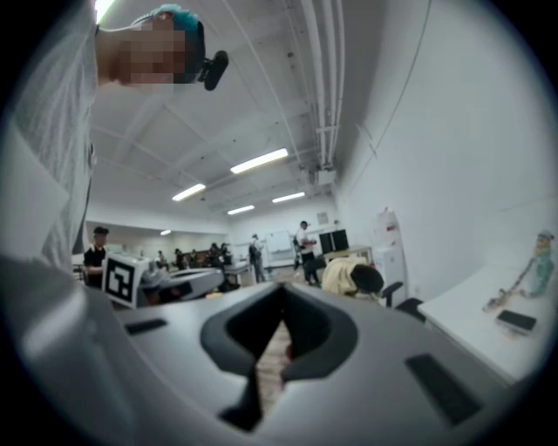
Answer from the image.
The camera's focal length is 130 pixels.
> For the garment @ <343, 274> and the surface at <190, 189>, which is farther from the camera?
the surface at <190, 189>
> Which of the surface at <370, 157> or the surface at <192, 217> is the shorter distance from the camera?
the surface at <370, 157>
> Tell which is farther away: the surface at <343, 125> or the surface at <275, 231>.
the surface at <275, 231>
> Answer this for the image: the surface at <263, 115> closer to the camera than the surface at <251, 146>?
yep
